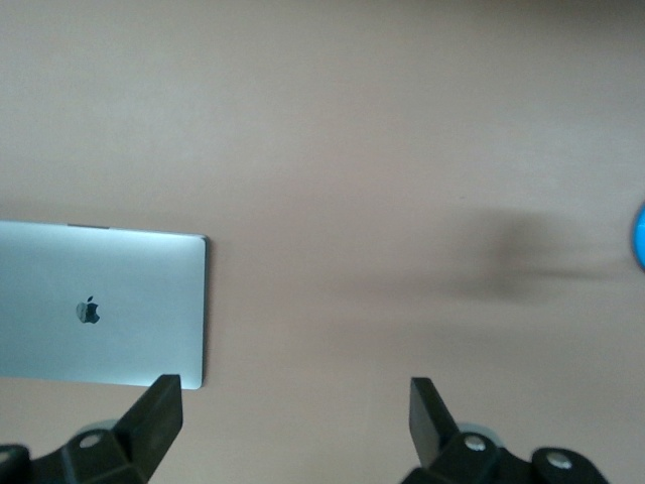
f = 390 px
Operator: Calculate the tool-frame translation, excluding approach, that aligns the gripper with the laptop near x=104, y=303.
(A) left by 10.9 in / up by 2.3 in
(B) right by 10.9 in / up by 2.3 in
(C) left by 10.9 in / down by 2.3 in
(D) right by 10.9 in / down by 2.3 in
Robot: C
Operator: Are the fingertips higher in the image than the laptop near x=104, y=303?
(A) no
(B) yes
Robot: A
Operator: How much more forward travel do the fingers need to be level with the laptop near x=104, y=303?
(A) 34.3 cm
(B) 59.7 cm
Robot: A
